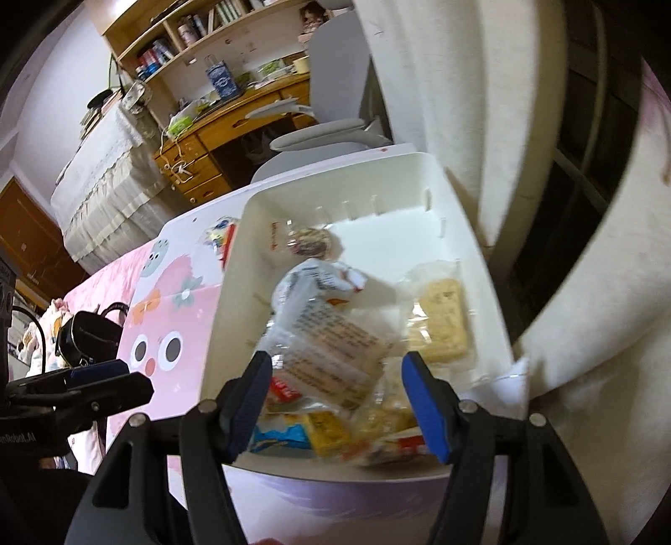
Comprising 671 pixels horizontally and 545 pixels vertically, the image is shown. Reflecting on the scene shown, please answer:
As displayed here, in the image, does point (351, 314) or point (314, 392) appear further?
point (351, 314)

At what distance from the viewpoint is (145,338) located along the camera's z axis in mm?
384

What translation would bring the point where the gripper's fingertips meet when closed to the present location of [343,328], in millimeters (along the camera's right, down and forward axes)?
(4, -3, 85)

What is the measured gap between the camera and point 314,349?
0.203 metres

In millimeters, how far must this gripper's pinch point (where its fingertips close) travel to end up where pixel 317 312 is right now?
87

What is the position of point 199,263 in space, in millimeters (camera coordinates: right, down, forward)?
(-256, -47, 430)

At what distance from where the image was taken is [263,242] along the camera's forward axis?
1.062 feet

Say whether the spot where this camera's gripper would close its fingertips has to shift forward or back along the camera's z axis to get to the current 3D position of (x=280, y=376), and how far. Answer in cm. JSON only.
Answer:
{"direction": "forward", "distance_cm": 6.9}

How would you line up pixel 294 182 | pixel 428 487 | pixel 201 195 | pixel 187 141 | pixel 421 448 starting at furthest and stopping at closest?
pixel 201 195, pixel 187 141, pixel 294 182, pixel 428 487, pixel 421 448

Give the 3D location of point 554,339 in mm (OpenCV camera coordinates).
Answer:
(130, 30, 110)

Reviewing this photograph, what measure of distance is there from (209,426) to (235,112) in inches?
53.42

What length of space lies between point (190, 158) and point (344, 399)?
1.481 metres

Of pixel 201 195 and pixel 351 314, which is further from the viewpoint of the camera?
pixel 201 195

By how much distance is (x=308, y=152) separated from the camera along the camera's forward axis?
900mm

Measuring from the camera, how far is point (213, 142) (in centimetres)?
108.2

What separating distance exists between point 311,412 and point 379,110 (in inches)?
29.24

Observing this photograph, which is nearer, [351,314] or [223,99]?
[351,314]

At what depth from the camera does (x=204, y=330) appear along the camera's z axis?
1.127 feet

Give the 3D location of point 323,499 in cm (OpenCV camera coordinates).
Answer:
(-1.4, 21.0, 19.1)

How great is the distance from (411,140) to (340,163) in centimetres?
19.3

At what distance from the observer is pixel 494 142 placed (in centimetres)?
14.0

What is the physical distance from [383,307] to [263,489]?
0.249 meters

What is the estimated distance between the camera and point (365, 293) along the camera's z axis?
295mm

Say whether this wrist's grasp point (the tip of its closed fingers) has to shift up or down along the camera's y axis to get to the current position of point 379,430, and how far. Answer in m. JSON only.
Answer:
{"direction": "down", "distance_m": 0.075}

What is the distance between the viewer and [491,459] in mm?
49

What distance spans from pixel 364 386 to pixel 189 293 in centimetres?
35.0

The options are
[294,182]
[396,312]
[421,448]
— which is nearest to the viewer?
[421,448]
